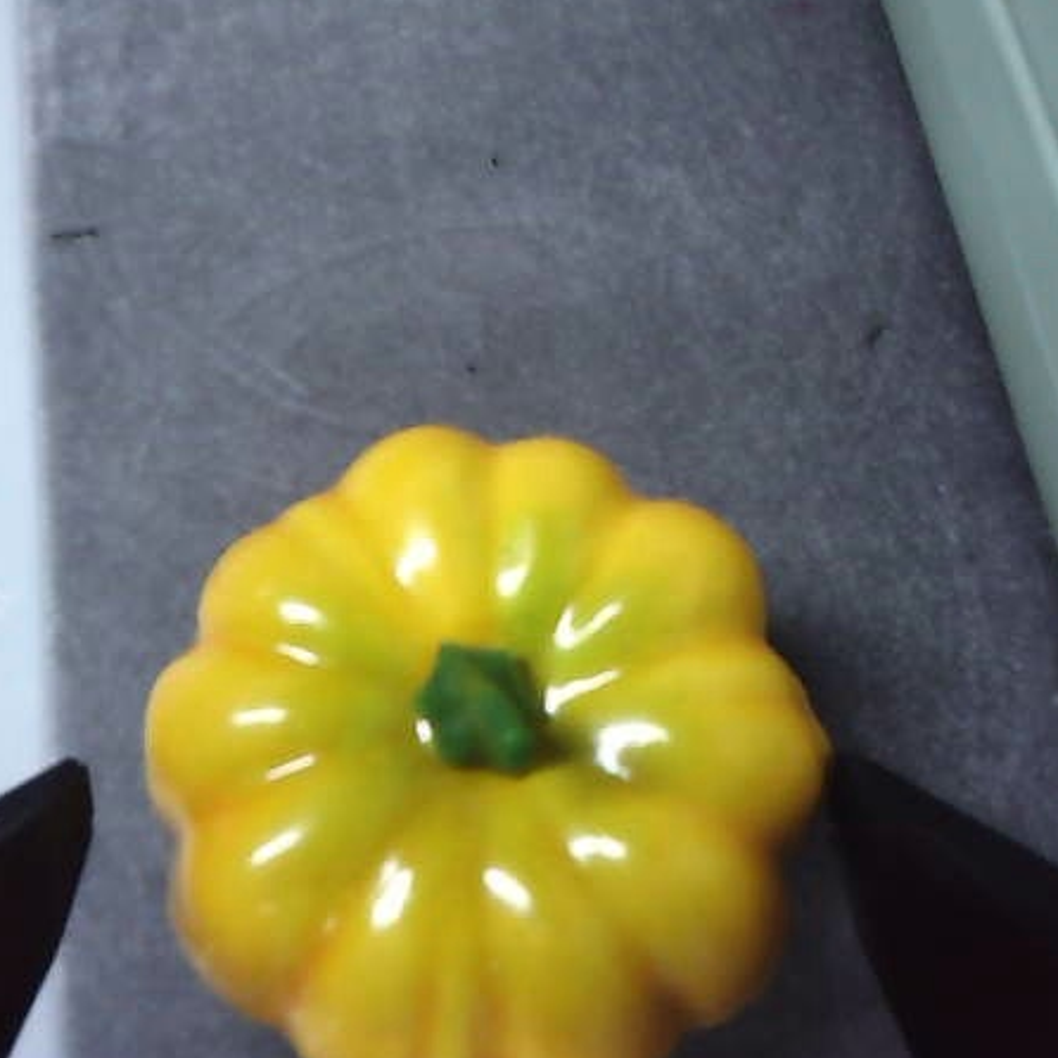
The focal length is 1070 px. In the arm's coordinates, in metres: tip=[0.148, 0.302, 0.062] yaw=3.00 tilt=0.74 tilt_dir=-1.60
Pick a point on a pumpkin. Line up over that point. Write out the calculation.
Pumpkin: pixel (475, 762)
Spot straight below the gripper: (468, 791)
Error right in the image ~ 0.002 m
Error up in the image ~ 0.000 m
Image right, in the arm's axes = (cos(yaw), sin(yaw)) = (cos(3.00), sin(3.00)) = (-0.990, 0.141)
Image up, in the arm's axes = (-sin(yaw), cos(yaw)) = (-0.141, -0.990)
Move = error right * image right + error up * image up = 0.002 * (-0.990, 0.141) + 0.000 * (-0.141, -0.990) = (-0.002, 0.000) m
New position = tip + move = (0.148, 0.302) + (-0.002, 0.000) = (0.146, 0.302) m
Length of the move = sqrt((-0.002)**2 + 0.000**2) = 0.002 m
Already lined up (within 0.02 m)? 0.002 < 0.02, so yes
